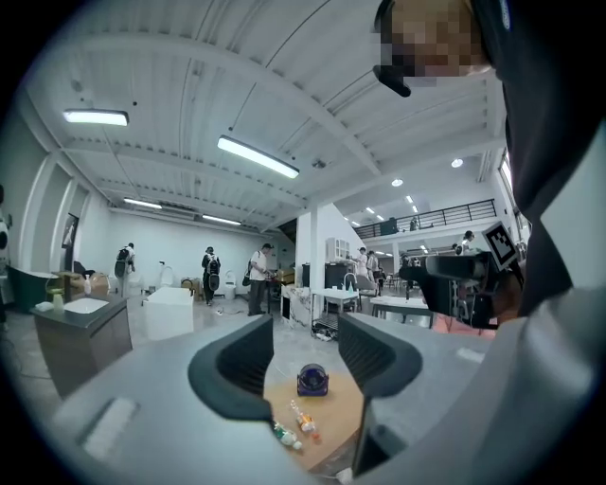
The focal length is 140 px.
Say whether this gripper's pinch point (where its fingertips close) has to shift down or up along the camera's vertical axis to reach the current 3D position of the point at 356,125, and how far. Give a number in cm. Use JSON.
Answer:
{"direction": "up", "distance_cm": 151.8}

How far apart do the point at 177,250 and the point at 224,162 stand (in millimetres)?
3773

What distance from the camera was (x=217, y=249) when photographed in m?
4.77

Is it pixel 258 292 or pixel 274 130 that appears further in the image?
pixel 258 292

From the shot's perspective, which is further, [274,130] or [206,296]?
[206,296]

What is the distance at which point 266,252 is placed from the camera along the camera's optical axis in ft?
11.54

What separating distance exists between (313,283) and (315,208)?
1622mm

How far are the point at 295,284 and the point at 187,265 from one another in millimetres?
3799

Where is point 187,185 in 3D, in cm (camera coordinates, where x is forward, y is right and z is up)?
(262.5, -267.6, 138.7)

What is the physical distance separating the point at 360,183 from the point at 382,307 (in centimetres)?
200.5

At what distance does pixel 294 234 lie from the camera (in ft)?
16.23

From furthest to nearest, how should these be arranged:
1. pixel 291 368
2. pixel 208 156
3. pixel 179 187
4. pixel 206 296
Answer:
pixel 206 296
pixel 179 187
pixel 208 156
pixel 291 368

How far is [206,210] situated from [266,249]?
2.47 m

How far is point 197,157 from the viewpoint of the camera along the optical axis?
6.142 feet

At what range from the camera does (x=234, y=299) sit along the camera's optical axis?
450.9 cm

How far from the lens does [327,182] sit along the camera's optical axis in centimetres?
272.7

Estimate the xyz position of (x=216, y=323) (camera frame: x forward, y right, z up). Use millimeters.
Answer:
(2352, -1724, -1545)

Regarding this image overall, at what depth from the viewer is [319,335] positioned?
7.059 feet

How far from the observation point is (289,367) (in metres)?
1.37

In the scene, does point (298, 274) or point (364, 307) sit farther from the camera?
point (298, 274)

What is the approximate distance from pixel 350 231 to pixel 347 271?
9.724 ft

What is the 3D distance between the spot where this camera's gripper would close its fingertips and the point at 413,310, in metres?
1.75

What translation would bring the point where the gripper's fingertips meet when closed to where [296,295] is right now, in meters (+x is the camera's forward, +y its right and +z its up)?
(2.578, -0.147, -0.918)

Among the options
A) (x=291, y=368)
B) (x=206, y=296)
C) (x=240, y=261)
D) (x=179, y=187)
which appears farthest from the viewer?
(x=240, y=261)

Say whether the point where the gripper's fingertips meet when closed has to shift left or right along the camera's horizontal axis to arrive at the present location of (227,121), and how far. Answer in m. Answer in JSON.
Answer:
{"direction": "left", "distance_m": 0.964}

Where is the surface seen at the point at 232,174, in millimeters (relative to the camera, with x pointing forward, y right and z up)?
(2363, -1341, 1323)

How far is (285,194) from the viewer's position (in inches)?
121.84
